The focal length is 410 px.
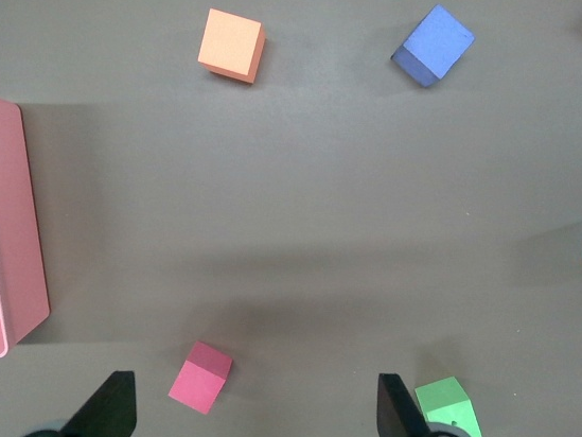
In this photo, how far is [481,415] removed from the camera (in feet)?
1.982

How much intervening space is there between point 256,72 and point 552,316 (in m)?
0.530

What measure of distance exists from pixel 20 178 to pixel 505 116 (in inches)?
25.19

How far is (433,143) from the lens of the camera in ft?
1.784

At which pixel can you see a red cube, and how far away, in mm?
(199, 376), 536 mm

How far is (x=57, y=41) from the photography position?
1.734 feet

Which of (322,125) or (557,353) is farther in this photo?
(557,353)

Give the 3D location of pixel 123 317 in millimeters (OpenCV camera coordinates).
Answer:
(-243, 144, 587)

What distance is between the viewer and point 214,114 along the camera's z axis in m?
0.540

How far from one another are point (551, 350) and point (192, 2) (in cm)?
68.3

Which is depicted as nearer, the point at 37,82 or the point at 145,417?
the point at 37,82

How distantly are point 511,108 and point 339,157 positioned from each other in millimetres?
230

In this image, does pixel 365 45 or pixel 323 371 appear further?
pixel 323 371

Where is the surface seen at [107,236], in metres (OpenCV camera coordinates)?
(-0.257, 0.025, 0.568)

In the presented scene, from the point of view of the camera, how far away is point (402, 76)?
53.1cm

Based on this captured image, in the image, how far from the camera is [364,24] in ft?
1.711

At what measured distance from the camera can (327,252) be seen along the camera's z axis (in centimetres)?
56.8

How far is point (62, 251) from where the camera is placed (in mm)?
573
